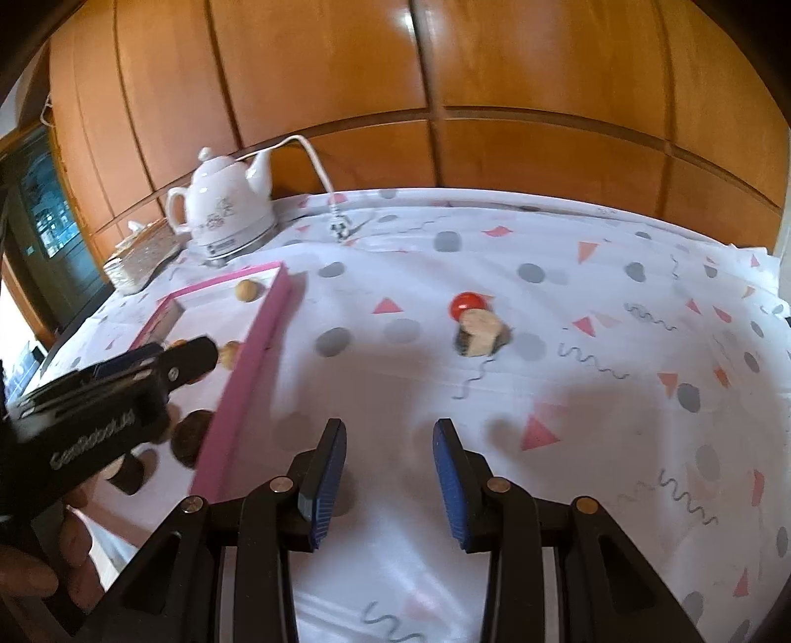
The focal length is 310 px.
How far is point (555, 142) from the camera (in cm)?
32.3
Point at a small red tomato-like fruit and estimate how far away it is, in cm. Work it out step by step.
Pixel: (462, 302)
Endpoints: (449, 310), (483, 297)
Size in the image = √((483 − 449)² + (310 − 297)²) = 36 px
Physical size ≈ 3.0 cm
Depth = focal length × physical size ÷ size in the image = 310 × 3.0 ÷ 36 = 25.8 cm
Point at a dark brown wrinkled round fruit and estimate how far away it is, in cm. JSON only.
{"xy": [188, 436], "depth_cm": 16.6}
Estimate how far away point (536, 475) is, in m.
0.148
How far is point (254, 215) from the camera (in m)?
0.421
